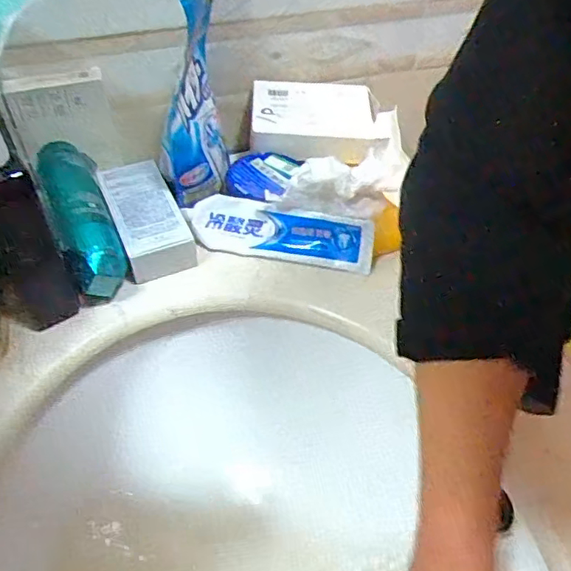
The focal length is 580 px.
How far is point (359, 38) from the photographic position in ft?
1.775

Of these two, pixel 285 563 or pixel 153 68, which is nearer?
pixel 285 563

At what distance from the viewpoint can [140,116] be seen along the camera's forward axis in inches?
20.88

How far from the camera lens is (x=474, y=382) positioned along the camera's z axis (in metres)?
0.285

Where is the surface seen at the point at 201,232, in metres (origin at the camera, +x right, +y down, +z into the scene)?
(-0.069, -0.044, 0.474)

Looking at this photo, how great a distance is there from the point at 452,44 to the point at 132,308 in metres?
0.411

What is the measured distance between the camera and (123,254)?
1.421 ft

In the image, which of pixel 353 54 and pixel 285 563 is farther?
pixel 353 54

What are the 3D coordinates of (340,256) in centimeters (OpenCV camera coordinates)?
(4.4, -2.4, 46.5)

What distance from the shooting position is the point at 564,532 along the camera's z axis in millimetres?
337

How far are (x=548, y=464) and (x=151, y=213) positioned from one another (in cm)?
33.3

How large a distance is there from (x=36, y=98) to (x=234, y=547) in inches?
15.67

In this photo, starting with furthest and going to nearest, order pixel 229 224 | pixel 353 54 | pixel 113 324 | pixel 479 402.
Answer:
pixel 353 54 > pixel 229 224 > pixel 113 324 > pixel 479 402

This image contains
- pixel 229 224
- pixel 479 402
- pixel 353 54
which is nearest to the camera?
pixel 479 402

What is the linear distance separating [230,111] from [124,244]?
0.200m

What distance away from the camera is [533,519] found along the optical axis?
342 mm

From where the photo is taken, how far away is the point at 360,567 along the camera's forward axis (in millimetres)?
432

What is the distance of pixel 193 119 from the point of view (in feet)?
1.543

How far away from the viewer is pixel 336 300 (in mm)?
448

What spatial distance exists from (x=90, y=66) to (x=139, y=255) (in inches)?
7.13

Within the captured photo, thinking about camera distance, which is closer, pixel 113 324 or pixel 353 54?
pixel 113 324

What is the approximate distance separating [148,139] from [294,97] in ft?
0.468

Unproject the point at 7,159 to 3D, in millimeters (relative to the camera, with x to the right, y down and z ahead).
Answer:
(-164, -74, 341)
